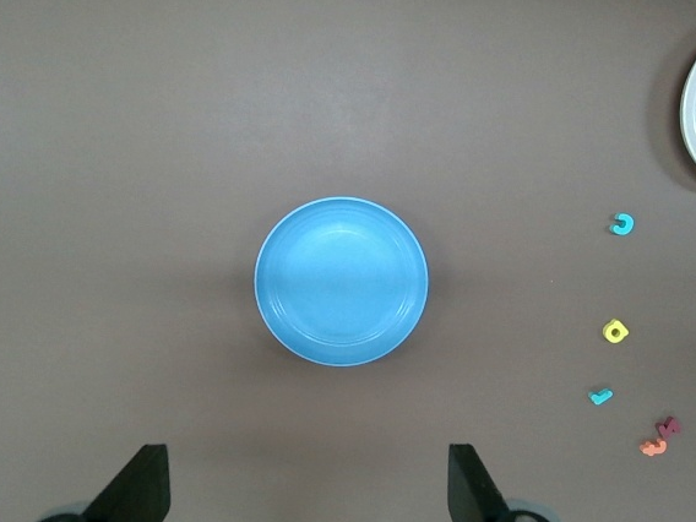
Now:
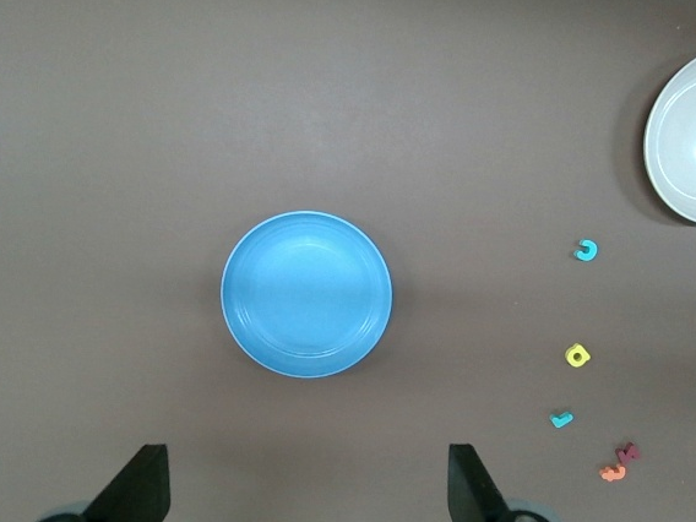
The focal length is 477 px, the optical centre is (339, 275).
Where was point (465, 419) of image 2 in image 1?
[503, 400]
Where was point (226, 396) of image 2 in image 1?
[262, 388]
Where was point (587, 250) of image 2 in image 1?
[623, 224]
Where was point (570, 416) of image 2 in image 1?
[609, 392]
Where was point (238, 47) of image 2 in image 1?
[261, 31]
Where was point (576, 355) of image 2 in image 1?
[614, 331]
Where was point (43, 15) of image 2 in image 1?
[59, 7]
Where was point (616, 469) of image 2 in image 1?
[657, 444]
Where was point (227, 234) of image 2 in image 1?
[257, 224]
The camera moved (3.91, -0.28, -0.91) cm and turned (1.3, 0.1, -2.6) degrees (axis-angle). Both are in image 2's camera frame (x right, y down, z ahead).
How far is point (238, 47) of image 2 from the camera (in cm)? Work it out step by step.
In image 1: (261, 31)
Lens distortion: small
With the camera's turn undone = (261, 31) rotated by (-1.3, -0.1, 2.6) degrees = (272, 41)
Parallax in x = 272 - 238 = 34 px
Pixels from centre = 272 - 339 = -67 px
Depth = (focal length * move right - pixels from centre * move ahead) / parallax = (477 * 3.91 - (-67) * (-0.91)) / 34 = (1865.07 - 60.97) / 34 = 1804.1 / 34 = 53.1 cm
